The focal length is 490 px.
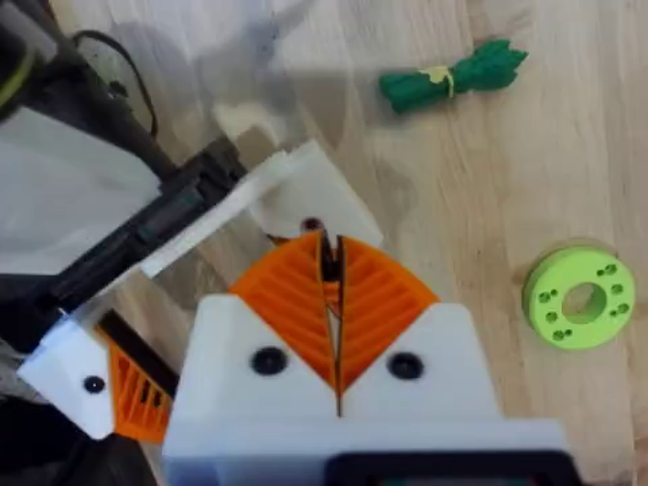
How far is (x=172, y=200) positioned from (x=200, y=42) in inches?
8.31

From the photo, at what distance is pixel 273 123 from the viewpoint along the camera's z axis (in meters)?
0.38

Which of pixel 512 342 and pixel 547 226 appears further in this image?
pixel 512 342

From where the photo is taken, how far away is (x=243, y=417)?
0.12 metres

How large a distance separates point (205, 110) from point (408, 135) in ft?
0.51

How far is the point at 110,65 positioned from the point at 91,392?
239 millimetres

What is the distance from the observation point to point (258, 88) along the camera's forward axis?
36.8 cm

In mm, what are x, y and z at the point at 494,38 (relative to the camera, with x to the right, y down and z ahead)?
(126, -152, 361)

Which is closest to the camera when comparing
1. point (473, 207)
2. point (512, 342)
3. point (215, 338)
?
point (215, 338)

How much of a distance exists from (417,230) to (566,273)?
0.408ft

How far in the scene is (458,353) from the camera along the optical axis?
143 mm

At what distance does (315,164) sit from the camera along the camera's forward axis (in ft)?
0.68

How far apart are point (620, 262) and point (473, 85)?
19.0 cm

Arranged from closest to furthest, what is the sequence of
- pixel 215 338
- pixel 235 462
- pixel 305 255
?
pixel 235 462, pixel 215 338, pixel 305 255

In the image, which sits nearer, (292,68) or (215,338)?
(215,338)

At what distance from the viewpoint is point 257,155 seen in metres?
0.38

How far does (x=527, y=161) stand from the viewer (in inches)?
15.33

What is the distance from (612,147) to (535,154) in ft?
0.20

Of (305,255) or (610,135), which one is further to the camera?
(610,135)

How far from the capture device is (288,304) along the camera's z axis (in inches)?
6.47

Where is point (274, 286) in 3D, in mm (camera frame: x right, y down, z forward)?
(-17, 15, 170)

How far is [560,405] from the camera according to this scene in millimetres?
458

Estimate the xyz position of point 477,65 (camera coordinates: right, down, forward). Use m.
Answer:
(0.109, -0.126, 0.347)
